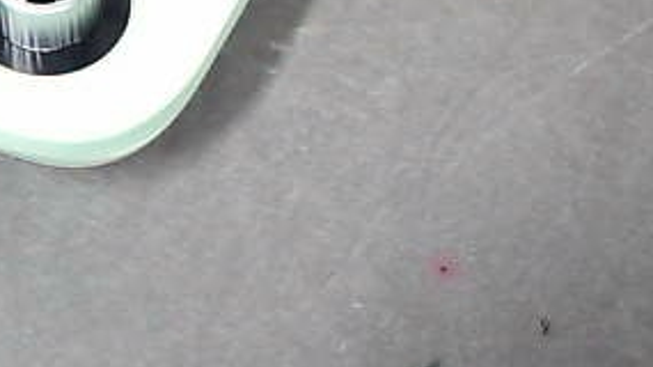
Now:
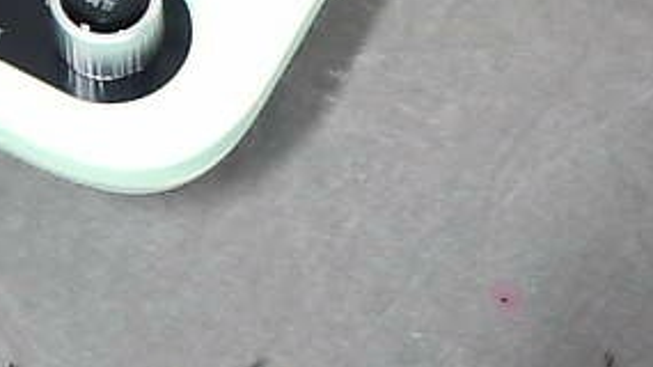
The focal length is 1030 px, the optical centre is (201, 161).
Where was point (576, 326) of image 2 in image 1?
[513, 294]
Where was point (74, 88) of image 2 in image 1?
[10, 60]
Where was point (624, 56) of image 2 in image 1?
[561, 27]
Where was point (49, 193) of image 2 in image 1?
out of view
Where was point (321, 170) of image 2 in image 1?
[263, 143]
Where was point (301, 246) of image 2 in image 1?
[243, 219]
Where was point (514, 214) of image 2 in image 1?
[453, 184]
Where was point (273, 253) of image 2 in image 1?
[216, 226]
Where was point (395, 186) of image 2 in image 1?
[336, 158]
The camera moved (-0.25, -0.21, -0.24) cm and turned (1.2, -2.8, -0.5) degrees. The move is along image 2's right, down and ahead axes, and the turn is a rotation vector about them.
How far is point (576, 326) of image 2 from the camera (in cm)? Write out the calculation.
Match in image 1: (513, 294)
Lens distortion: small
With the camera's turn undone = (513, 294) rotated by (-1.2, 2.8, 0.5) degrees = (569, 321)
Parallax in x = 569 - 576 = -7 px, too small to triangulate
Estimated depth ≈ 34.4 cm
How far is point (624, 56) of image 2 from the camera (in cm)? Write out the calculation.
Match in image 1: (561, 27)
Lens distortion: small
With the camera's turn undone = (561, 27) rotated by (-1.2, 2.8, 0.5) degrees = (619, 50)
Parallax in y = 50 - 56 = -6 px, too small to triangulate
Estimated depth ≈ 38.9 cm
